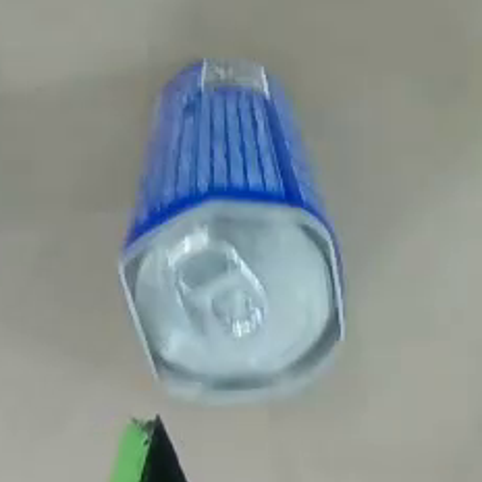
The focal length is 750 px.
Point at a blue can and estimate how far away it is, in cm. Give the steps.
Pixel: (231, 250)
Edges: (122, 266), (321, 199)
Size in the image = √((321 − 122)² + (266 − 199)²) = 210 px
Actual size ≈ 4.7 cm
Depth = focal length × actual size / size in the image = 750 × 4.7 / 210 = 16.8 cm
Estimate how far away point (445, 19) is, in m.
0.29
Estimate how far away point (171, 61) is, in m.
0.28
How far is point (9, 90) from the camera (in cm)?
27.0
